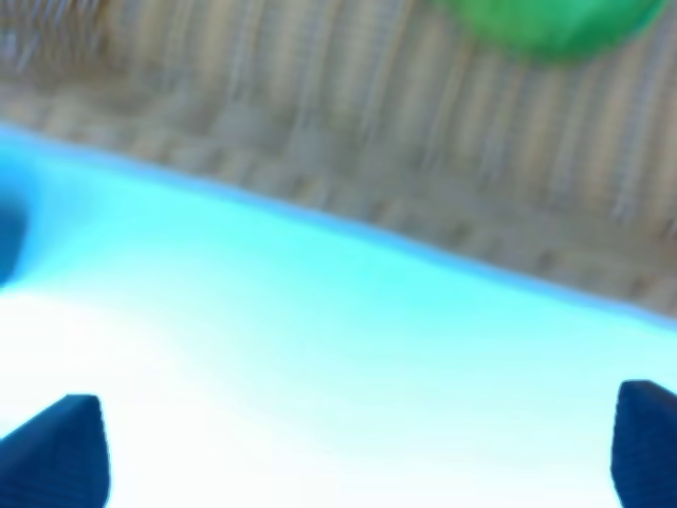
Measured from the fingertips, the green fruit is 14 cm away.
